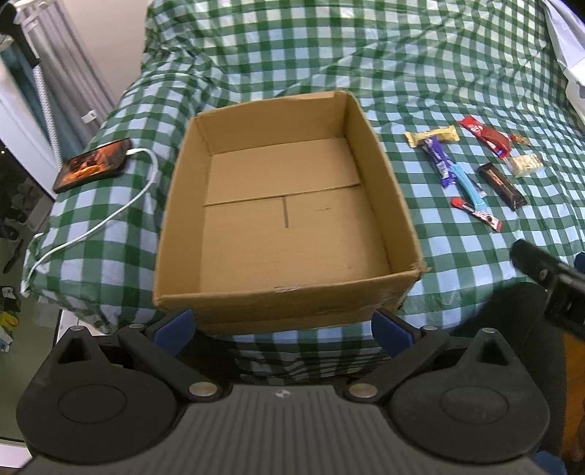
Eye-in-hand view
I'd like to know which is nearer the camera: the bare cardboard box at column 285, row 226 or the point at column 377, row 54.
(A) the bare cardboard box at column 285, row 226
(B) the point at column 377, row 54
(A)
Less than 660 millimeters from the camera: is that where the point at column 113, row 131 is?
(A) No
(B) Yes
(B)
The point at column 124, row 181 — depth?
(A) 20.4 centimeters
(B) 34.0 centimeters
(B)
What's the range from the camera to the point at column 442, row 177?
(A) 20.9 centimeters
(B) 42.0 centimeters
(B)
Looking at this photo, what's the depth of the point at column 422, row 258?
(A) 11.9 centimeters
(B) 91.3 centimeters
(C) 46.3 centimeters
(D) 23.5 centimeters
(D)
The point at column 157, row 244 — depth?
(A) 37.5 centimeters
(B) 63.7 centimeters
(A)
